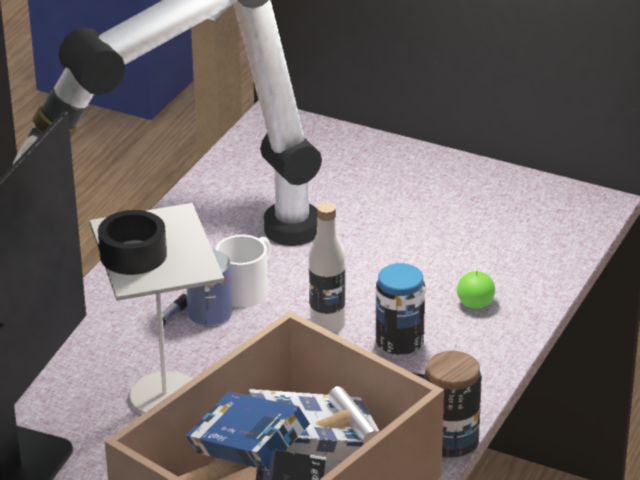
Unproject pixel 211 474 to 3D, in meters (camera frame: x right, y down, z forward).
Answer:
(-0.154, 0.334, 3.014)

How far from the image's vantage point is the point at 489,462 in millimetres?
4274

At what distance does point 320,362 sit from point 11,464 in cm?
49.2

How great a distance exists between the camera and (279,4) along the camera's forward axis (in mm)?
3948

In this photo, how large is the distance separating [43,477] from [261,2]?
2.719ft

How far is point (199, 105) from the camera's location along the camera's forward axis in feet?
14.56

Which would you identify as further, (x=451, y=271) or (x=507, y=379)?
(x=451, y=271)

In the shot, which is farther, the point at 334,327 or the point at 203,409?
the point at 334,327

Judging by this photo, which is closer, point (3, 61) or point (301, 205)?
point (301, 205)

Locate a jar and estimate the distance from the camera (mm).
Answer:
(457, 399), 3159 mm

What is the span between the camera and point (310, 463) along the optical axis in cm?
295.0

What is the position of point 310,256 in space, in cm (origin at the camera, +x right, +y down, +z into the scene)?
(-1.5, 2.7, 342.3)

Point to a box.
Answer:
(247, 429)

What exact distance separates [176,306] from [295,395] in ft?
1.48

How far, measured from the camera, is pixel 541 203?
379.3 cm

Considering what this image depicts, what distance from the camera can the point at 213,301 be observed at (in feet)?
11.39

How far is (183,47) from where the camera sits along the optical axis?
5.40 m

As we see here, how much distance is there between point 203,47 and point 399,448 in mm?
1507

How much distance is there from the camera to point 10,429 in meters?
3.15
